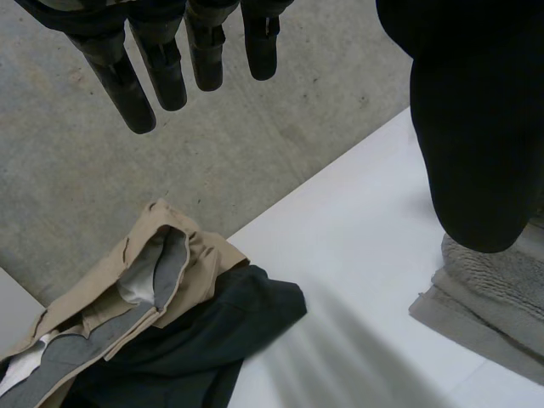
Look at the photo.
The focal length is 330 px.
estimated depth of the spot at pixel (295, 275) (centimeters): 42.6
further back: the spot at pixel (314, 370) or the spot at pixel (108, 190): spot at pixel (108, 190)
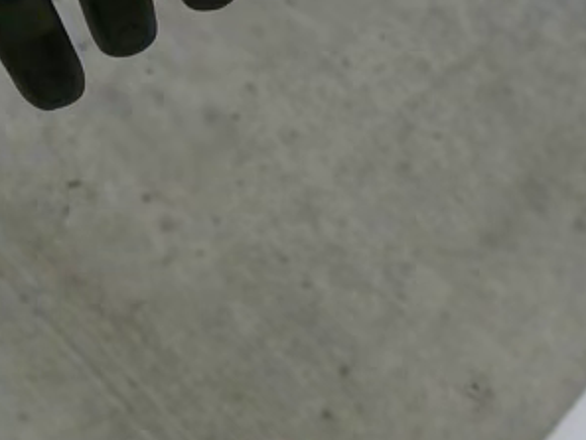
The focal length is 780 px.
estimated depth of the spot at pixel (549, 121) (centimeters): 76.6
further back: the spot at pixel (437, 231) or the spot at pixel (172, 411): spot at pixel (437, 231)
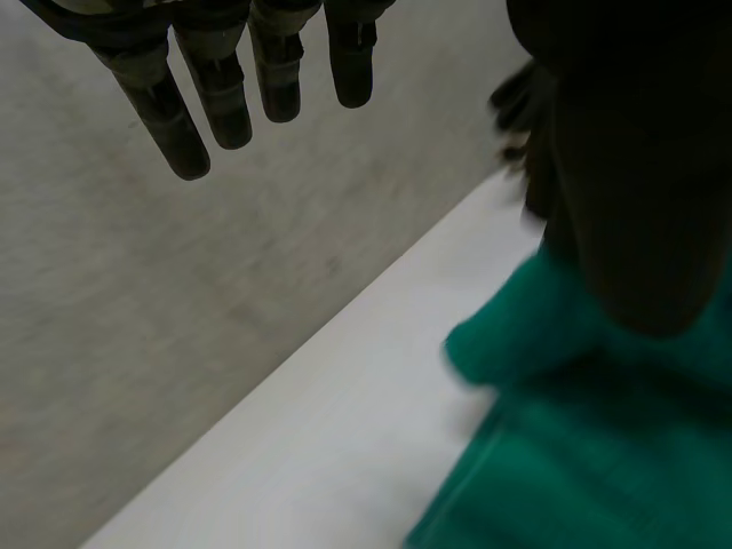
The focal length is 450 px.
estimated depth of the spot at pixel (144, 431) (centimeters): 63.8
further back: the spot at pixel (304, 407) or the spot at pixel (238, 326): spot at pixel (238, 326)
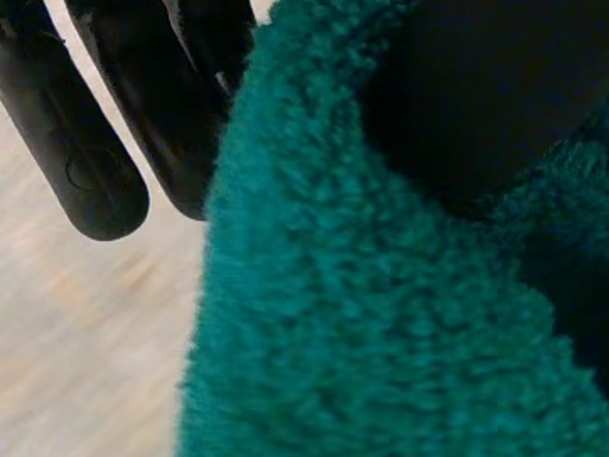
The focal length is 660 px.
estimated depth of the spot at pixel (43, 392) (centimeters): 54.4
